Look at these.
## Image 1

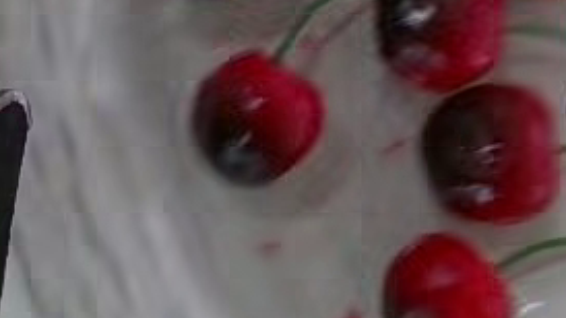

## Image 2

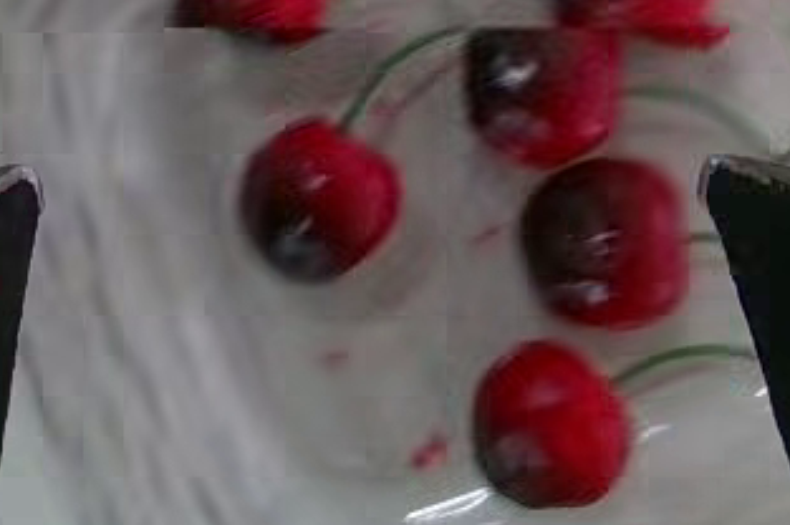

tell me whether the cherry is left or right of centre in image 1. right
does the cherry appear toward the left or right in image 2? right
